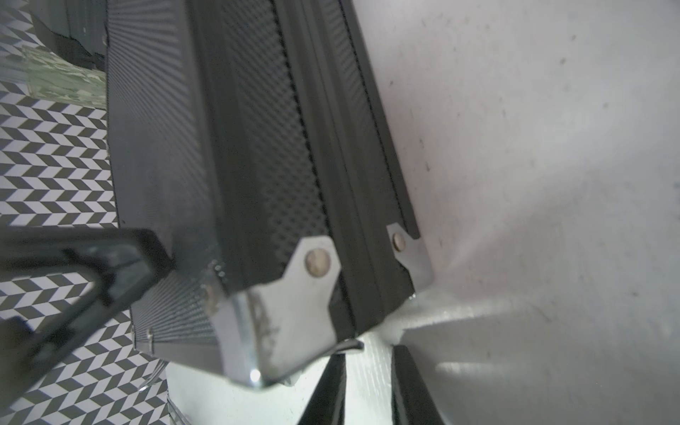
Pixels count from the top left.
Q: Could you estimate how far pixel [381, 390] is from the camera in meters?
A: ~0.101 metres
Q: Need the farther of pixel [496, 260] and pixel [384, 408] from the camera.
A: pixel [384, 408]
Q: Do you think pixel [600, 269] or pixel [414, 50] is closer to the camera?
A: pixel [600, 269]
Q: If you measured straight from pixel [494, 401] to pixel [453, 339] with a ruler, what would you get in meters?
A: ~0.018 metres
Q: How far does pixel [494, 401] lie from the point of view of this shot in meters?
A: ~0.071 metres
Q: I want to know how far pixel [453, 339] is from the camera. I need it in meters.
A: ~0.079 metres
